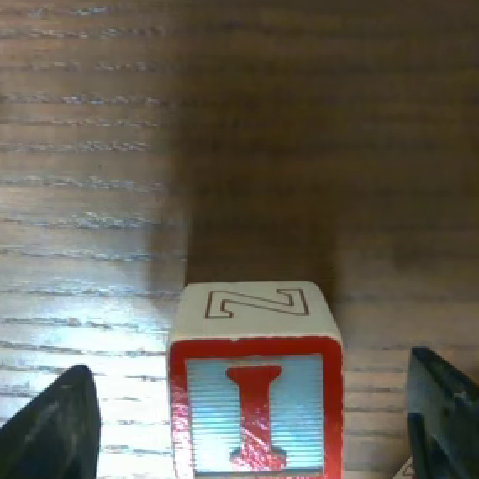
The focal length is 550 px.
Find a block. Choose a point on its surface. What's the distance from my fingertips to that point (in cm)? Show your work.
Where the fingertips would meet: pixel (235, 409), depth ≈ 9.5 cm
Block: pixel (254, 348), depth ≈ 8.9 cm
Forward = object depth - fingertip depth = 8.9 - 9.5 = -0.6 cm
Right of the fingertips ≈ 0.3 cm
Down from the fingertips ≈ -1.2 cm
Total distance = √(forward² + right² + down²) = √((-0.6)² + 0.3² + (-1.2)²) = 1.4 cm
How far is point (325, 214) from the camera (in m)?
0.117
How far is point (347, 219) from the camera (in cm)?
11.7
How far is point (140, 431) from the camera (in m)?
0.125
